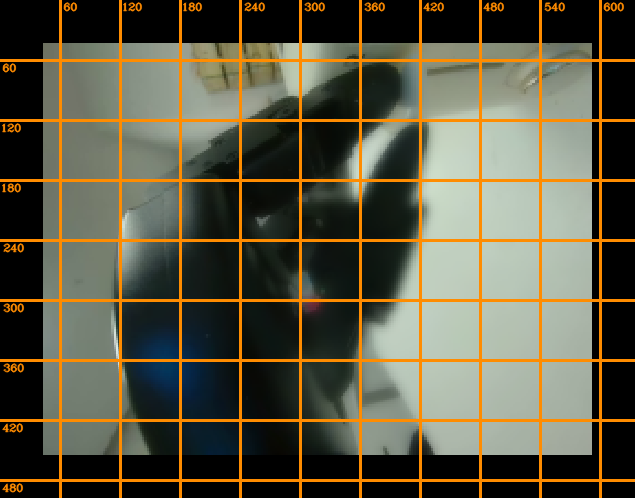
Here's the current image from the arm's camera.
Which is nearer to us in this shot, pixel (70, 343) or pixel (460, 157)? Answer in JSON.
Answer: {"estimate": "pixel (460, 157)"}
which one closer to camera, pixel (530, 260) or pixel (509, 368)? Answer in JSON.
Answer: {"estimate": "pixel (530, 260)"}
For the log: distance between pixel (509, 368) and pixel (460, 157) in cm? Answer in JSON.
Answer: {"estimate_cm": 23.0}
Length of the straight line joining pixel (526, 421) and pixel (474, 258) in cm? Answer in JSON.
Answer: {"estimate_cm": 18.0}
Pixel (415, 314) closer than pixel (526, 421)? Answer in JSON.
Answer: {"estimate": false}
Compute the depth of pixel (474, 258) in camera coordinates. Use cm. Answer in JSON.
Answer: {"estimate_cm": 28.0}
